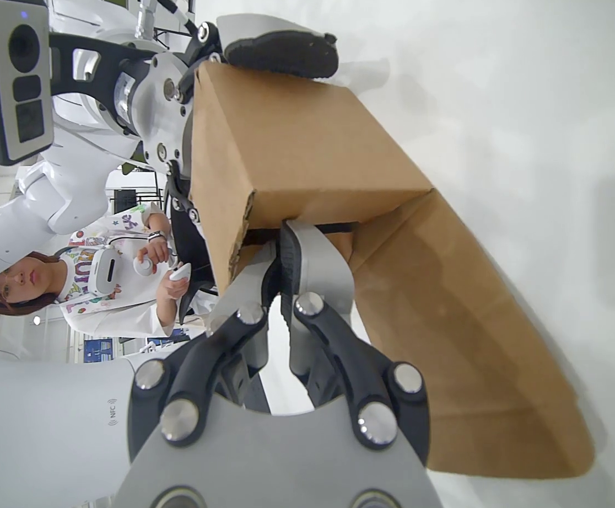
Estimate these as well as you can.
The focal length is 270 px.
depth to pixel [564, 161]: 76mm.
pixel [236, 160] range from camera: 86mm.
measured depth of pixel [302, 281]: 91mm.
camera depth of pixel [529, 420]: 92mm.
depth reading for pixel [238, 177]: 86mm.
pixel [375, 377] observed depth: 70mm.
